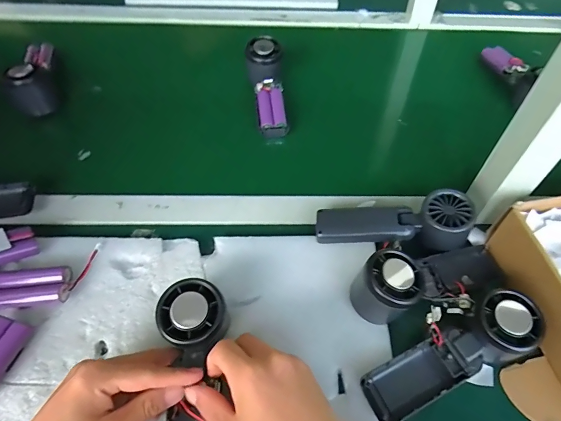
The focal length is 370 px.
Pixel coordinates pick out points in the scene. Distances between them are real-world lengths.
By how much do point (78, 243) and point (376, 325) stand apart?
0.32m

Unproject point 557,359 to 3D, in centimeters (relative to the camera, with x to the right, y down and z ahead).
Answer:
(25.1, 13.5, 31.6)

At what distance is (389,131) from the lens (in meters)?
0.87

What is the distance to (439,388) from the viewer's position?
11.76 inches

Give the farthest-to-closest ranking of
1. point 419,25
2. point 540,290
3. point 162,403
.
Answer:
point 419,25, point 540,290, point 162,403

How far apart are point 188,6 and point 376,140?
0.49 metres

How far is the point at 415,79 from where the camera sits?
2.541ft

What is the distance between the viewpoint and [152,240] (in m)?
0.41

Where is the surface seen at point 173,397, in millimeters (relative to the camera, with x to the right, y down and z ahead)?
(-83, 146, 295)

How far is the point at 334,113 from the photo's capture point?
0.84 metres

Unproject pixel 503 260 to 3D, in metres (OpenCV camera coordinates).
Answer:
(0.236, 0.053, 0.373)

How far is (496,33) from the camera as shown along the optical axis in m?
0.65

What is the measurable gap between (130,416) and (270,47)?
0.49 m

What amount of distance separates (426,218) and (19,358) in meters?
0.40

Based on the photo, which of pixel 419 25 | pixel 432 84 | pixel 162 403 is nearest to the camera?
pixel 162 403

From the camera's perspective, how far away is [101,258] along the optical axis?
399mm

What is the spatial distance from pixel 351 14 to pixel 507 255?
0.54 metres

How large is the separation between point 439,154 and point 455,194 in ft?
1.84

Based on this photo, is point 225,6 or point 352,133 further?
point 352,133

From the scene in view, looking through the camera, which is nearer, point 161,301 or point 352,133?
point 161,301

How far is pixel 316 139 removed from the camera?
2.882 feet

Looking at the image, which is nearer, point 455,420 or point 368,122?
point 455,420

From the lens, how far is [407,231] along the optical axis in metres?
0.38
